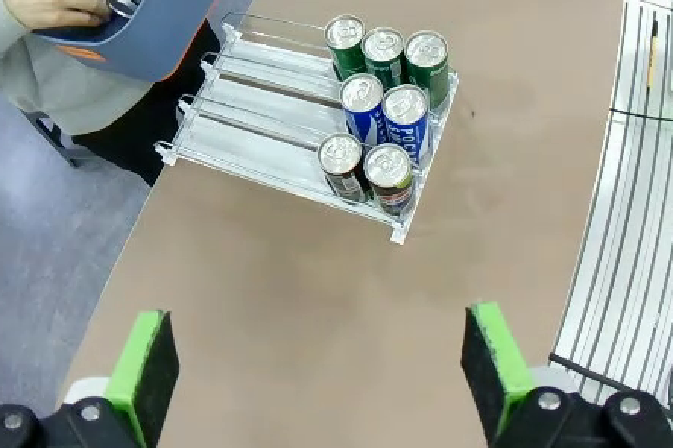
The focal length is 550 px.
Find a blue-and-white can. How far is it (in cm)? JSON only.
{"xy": [404, 104], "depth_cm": 60.3}
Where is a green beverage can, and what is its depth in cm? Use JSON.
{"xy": [385, 43], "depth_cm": 64.4}
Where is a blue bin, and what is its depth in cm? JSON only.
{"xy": [114, 44], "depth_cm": 53.4}
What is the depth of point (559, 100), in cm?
71.8
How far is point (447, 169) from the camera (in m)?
0.712
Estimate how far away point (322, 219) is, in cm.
71.8
